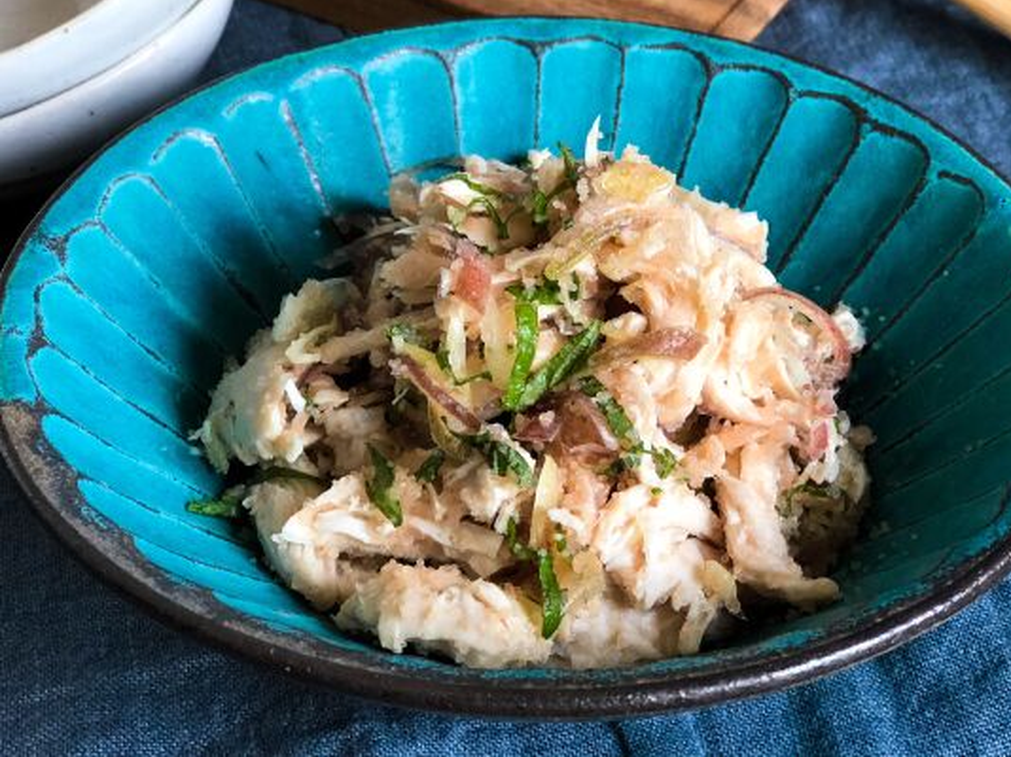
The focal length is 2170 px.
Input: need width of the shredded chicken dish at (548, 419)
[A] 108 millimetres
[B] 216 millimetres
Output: A
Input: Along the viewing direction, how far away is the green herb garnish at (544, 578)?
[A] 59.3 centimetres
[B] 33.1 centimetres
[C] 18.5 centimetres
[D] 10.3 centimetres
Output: B
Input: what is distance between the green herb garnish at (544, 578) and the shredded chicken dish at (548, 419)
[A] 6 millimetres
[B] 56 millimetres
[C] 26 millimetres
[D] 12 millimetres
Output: C
